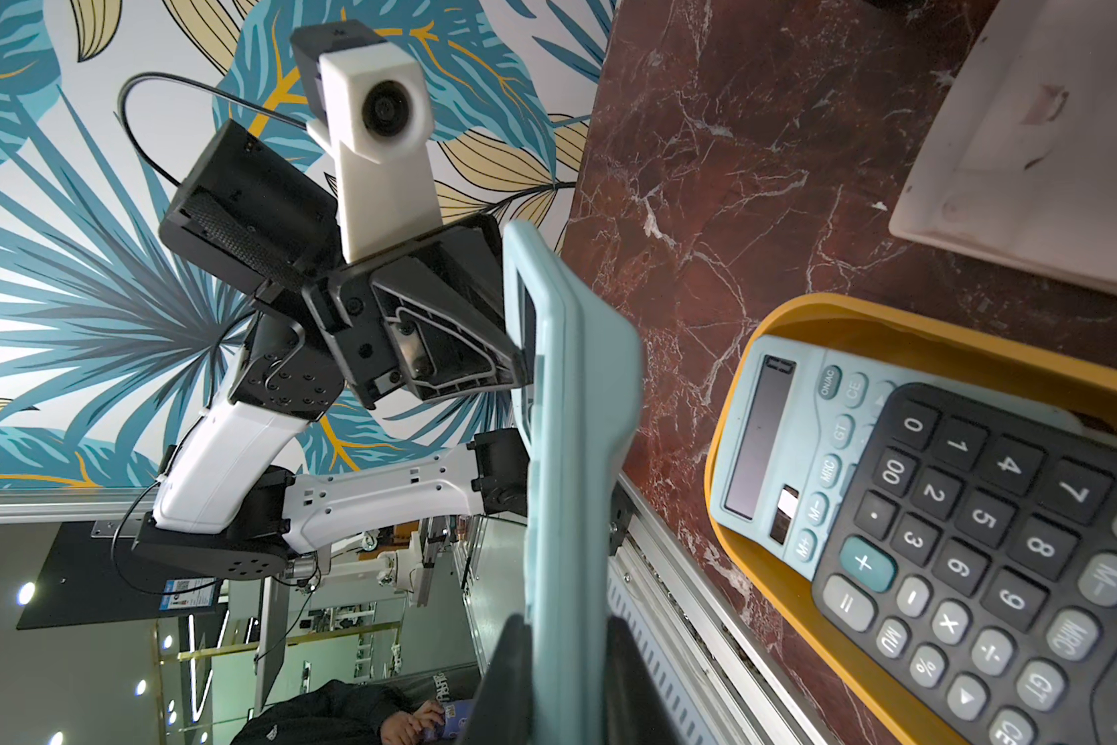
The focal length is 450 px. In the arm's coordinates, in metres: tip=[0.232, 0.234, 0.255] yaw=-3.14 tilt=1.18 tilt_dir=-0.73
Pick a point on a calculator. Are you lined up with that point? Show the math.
Calculator: pixel (1022, 570)
Where the gripper would land if lowered straight down: (968, 570)
Gap right in the picture ≈ 0.016 m
Gap up in the picture ≈ 0.002 m
Picture right, in the arm's axes = (cos(yaw), sin(yaw)) = (cos(-3.14), sin(-3.14)) = (-1.000, -0.002)
Picture up, in the arm's axes = (-sin(yaw), cos(yaw)) = (0.002, -1.000)
Move = gap right · picture right + gap up · picture up = 0.016 · (-1.000, -0.002) + 0.002 · (0.002, -1.000) = (-0.016, -0.002) m
Target = tip + move = (0.232, 0.234) + (-0.016, -0.002) = (0.216, 0.232) m
Length of the move = √((-0.016)² + (-0.002)²) = 0.016 m
Lined up (within 0.02 m)? 0.016 < 0.02, so yes
